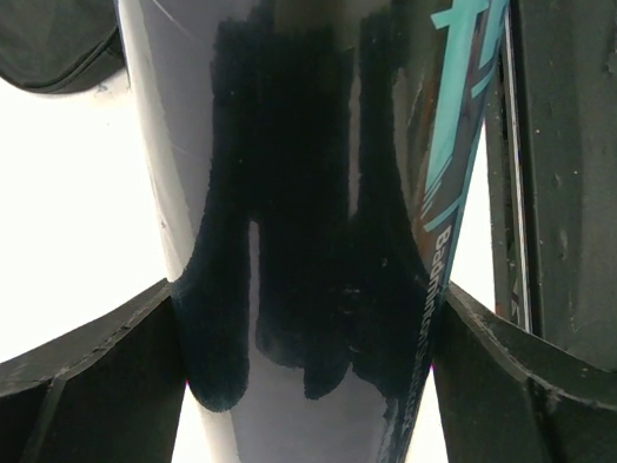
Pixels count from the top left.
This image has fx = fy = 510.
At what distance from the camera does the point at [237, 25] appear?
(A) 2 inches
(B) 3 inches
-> (B) 3 inches
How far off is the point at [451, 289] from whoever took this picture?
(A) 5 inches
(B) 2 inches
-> (A) 5 inches
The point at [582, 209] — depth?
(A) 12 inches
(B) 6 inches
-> (A) 12 inches
